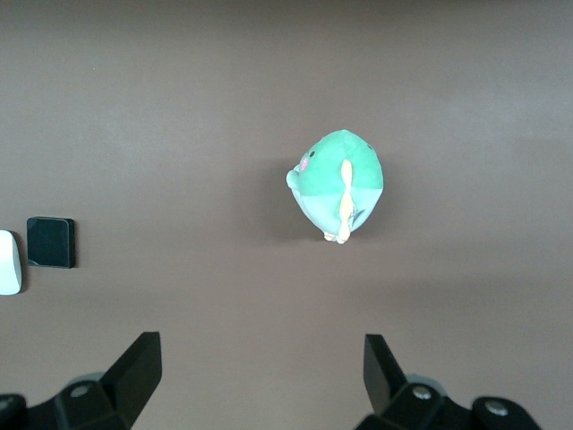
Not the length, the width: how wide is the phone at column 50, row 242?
Around 0.080 metres.
